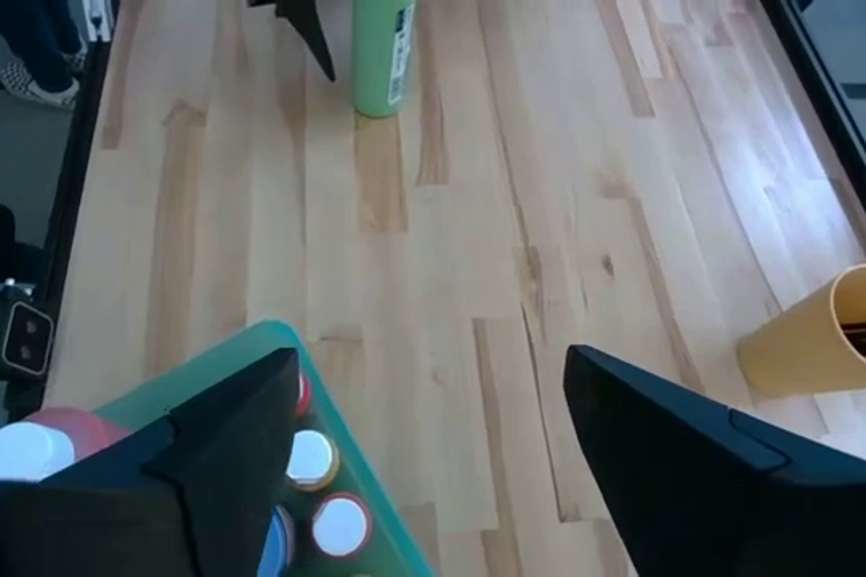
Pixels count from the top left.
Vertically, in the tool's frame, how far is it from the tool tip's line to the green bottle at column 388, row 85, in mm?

up 57

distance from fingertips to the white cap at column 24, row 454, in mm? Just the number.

191

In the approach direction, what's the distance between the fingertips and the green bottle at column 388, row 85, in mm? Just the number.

398

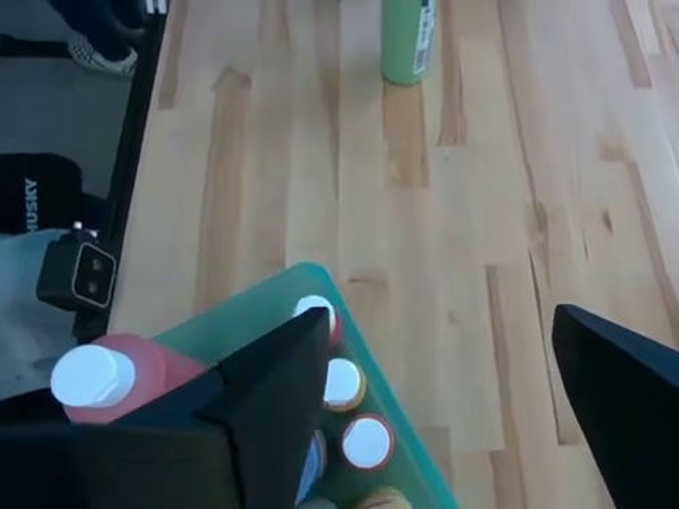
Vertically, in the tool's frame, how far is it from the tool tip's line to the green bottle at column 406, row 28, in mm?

up 99

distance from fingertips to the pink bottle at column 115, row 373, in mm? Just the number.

181

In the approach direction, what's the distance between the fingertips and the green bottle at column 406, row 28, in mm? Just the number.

379

